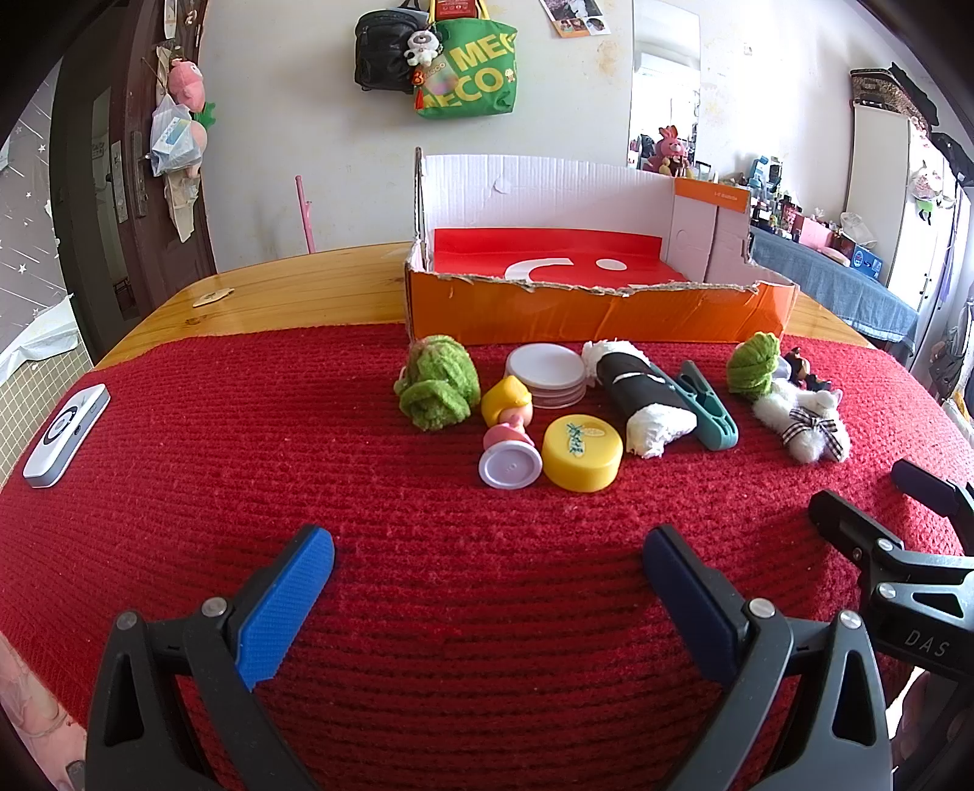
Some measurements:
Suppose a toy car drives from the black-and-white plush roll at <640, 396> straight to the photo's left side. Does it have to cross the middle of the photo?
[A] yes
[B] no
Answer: A
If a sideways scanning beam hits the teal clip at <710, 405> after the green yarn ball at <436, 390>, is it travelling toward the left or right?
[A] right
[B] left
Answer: A
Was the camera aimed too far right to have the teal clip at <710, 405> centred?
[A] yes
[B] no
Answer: B
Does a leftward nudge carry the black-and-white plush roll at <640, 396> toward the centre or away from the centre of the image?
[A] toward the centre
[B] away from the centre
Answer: A
